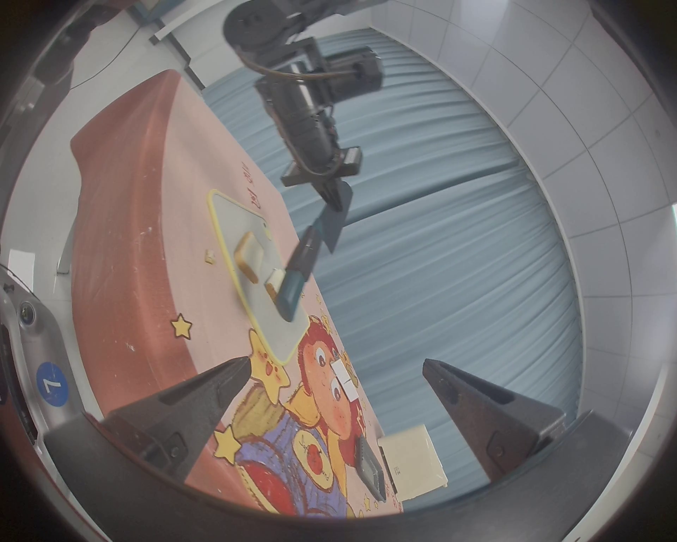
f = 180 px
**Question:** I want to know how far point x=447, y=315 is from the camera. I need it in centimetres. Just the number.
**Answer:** 107.4

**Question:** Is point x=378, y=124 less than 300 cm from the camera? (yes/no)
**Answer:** Yes.

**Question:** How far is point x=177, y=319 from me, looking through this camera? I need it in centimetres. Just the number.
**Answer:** 10.7

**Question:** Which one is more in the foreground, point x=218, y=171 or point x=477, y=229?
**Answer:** point x=218, y=171

